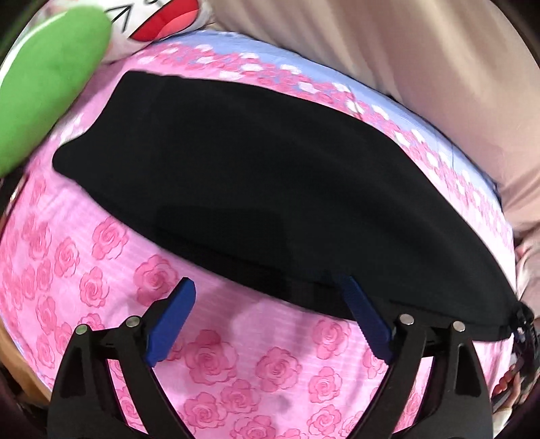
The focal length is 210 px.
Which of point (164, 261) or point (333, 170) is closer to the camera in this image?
point (164, 261)

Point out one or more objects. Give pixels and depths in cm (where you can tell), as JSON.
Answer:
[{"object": "pink sheet", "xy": [236, 365], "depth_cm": 11.1}, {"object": "pink rose bedsheet", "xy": [216, 365], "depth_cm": 10.7}, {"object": "green cushion", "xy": [44, 88]}, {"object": "black pants", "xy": [270, 189], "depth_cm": 16.3}]

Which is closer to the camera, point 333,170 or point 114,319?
point 114,319

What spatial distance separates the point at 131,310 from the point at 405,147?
1.412 ft

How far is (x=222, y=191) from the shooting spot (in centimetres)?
15.5

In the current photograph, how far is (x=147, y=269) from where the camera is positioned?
12.4cm

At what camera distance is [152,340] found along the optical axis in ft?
0.195

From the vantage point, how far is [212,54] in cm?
29.3

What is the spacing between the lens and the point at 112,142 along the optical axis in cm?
15.2

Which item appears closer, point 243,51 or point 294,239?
point 294,239

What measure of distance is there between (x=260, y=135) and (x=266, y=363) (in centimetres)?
18.3

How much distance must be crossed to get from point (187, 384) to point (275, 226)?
0.129 m

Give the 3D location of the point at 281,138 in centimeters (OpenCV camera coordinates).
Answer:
(1.3, -7.6, 18.1)

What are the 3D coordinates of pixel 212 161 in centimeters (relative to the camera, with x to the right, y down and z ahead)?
(-4.6, -4.9, 16.2)

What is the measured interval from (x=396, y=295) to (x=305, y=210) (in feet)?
0.370

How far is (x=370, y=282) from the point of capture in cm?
15.2

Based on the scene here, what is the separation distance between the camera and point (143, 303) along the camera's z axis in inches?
4.46

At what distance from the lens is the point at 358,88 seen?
0.355m
